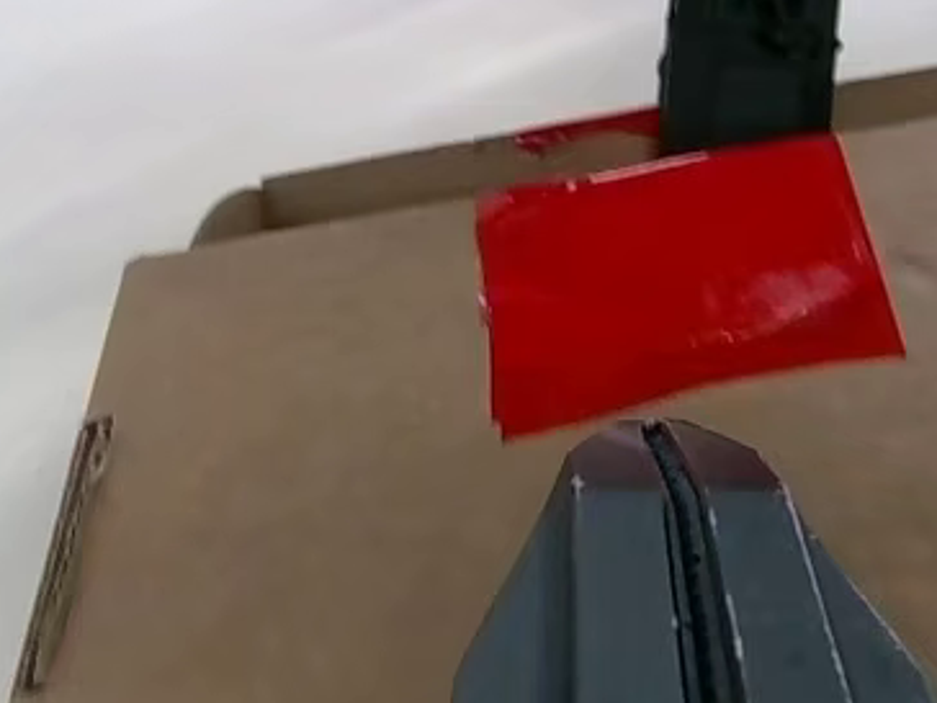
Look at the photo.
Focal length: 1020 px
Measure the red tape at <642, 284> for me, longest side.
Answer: Best guess, 4.8cm.
